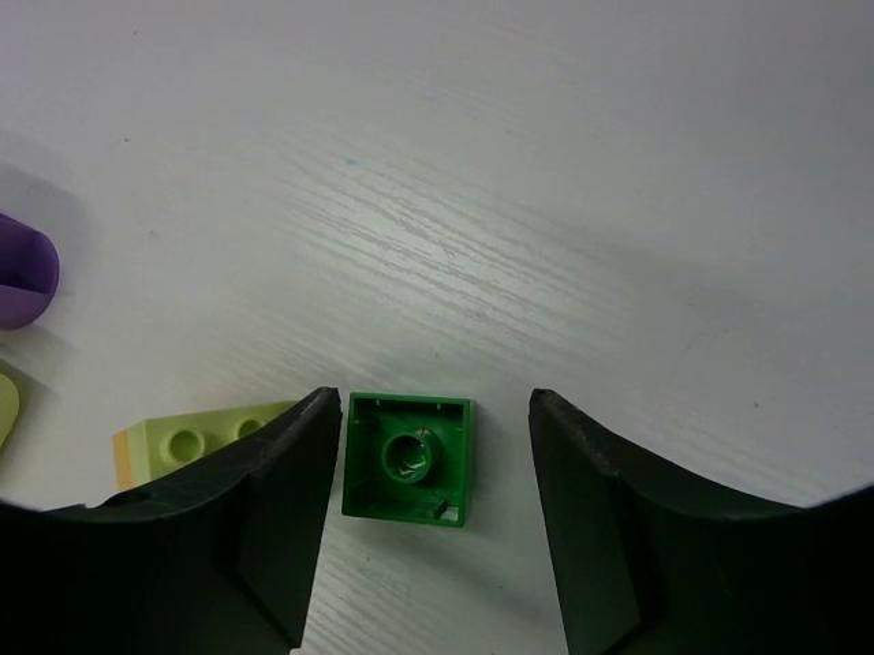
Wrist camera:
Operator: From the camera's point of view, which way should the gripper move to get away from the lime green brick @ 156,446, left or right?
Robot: right
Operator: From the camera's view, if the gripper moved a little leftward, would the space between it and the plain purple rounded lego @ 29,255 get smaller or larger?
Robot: smaller
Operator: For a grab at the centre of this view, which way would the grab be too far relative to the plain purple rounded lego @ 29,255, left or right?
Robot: right
